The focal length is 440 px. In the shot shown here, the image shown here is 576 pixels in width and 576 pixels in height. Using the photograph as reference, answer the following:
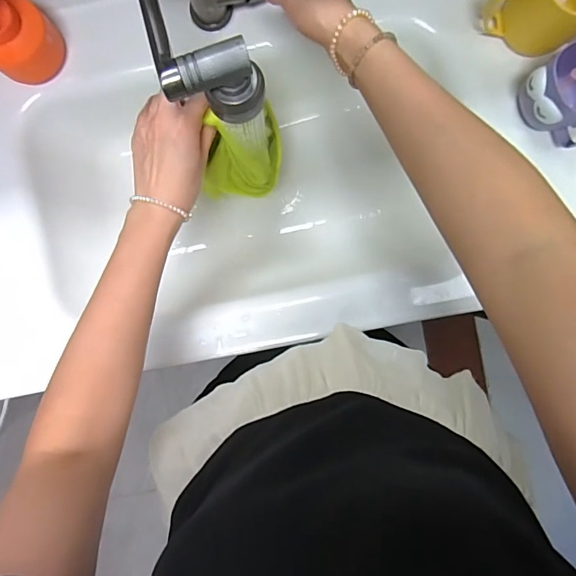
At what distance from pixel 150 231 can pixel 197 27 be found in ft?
1.03

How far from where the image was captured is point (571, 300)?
220 millimetres

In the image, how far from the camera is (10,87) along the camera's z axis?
50.5cm

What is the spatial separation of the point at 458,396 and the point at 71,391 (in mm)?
345

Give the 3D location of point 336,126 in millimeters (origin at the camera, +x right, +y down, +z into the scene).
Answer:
(73, -249, 663)

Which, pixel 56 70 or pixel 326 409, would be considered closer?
pixel 326 409

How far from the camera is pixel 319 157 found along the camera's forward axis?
68.5cm

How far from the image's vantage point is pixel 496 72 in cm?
52.9

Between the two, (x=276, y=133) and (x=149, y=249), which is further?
(x=276, y=133)

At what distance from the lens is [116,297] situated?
1.162 ft

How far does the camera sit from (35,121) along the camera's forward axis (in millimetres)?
521

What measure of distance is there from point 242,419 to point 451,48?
1.612 feet

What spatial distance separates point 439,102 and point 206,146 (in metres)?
0.21

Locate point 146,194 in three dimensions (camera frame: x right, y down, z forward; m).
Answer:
(-0.127, -0.084, 0.379)

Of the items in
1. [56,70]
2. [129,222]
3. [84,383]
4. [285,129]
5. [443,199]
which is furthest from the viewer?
[285,129]

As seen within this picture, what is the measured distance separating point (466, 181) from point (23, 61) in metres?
0.49

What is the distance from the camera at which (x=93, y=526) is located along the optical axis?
0.985ft

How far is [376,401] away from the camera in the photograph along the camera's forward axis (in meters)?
0.38

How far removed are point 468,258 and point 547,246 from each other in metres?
0.05

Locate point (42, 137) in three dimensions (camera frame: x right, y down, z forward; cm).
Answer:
(-31.2, -19.1, 52.8)

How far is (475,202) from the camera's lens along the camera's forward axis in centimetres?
27.1

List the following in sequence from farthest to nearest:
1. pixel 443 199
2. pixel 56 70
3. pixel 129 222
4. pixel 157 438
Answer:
1. pixel 56 70
2. pixel 157 438
3. pixel 129 222
4. pixel 443 199

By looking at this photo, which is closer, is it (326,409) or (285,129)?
(326,409)
